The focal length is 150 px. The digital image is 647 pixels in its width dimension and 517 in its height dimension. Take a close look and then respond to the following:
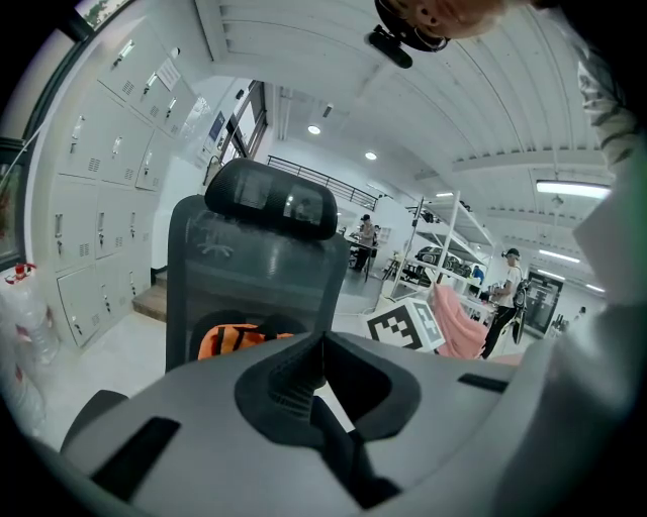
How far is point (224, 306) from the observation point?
32.8cm

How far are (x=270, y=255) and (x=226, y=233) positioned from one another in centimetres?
12.8

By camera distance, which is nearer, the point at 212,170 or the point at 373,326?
the point at 373,326

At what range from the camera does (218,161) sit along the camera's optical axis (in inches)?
85.29

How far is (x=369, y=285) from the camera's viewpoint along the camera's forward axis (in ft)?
9.849

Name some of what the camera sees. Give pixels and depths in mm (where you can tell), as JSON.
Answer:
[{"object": "bag", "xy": [227, 341], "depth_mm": 225}, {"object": "person", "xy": [505, 294]}]

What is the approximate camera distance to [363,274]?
3943mm

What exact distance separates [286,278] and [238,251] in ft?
0.484

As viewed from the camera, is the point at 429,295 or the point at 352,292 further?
the point at 352,292

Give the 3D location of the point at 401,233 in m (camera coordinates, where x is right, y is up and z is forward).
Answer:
(2.839, 0.918, 5.151)

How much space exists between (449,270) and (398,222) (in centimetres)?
386.6

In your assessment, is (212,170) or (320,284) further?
(212,170)

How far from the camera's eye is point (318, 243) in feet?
1.544

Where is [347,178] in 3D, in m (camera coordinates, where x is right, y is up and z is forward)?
(0.985, 3.333, 5.833)

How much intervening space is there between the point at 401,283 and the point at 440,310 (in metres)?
0.903

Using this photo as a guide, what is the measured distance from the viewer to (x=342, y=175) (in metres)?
5.782

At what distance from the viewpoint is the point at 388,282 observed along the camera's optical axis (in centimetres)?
214.6

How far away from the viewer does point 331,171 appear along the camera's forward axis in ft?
18.625
